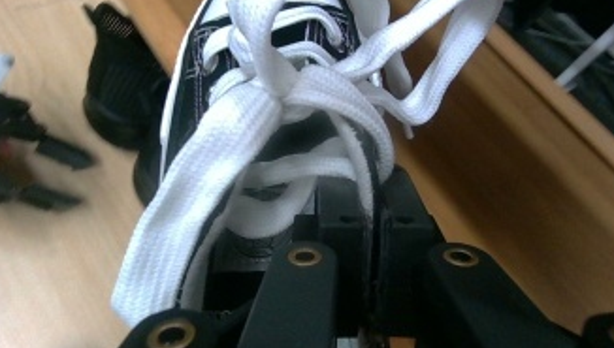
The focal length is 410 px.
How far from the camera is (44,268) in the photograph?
32.5cm

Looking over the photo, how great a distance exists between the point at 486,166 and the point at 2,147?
0.392m

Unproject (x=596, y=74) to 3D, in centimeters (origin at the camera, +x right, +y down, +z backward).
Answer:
(122.7, -42.4, -169.3)

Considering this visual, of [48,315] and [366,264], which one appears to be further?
[48,315]

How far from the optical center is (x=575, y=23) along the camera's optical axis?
165.4cm

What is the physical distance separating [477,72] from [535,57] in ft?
5.187

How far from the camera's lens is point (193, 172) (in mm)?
84

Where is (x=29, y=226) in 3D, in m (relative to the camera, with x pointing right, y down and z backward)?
(-0.227, 0.043, -0.338)

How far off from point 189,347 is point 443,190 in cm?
18.2

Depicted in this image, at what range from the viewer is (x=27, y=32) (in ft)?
1.420

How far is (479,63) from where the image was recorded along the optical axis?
0.897ft

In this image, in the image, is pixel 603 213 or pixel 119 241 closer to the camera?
pixel 603 213

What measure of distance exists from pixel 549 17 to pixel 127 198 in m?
1.956

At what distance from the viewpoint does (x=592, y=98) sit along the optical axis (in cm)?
161.2

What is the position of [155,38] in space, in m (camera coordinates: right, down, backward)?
(-0.079, -0.071, -0.216)

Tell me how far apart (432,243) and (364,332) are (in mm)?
24

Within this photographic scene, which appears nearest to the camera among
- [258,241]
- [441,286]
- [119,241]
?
[441,286]

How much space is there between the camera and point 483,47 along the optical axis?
283 millimetres

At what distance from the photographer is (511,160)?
0.778 feet

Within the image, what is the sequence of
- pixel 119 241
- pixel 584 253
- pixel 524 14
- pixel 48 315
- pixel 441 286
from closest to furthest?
pixel 441 286, pixel 584 253, pixel 48 315, pixel 119 241, pixel 524 14

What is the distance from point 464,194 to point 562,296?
6.8 cm

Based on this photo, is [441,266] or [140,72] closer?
[441,266]

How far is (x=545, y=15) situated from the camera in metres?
1.729
